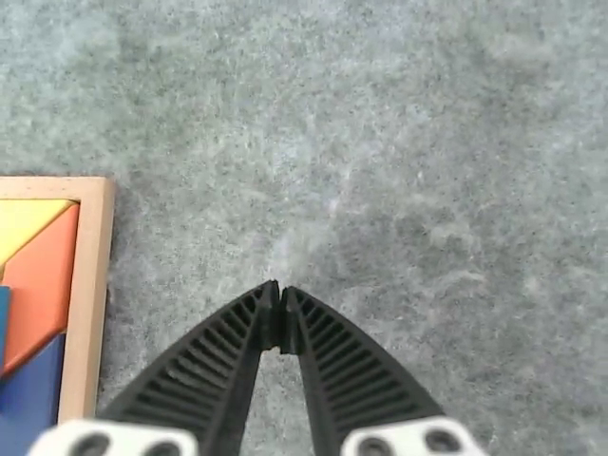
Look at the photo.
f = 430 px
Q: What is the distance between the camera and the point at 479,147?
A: Around 170 mm
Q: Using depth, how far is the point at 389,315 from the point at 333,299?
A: Around 22 mm
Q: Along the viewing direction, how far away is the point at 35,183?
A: Around 180 mm
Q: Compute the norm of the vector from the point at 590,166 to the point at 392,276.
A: Around 86 mm
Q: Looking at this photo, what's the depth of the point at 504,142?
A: Around 169 mm
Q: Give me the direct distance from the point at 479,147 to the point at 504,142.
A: Around 10 mm
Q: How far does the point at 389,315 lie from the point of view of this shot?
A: Around 164 mm
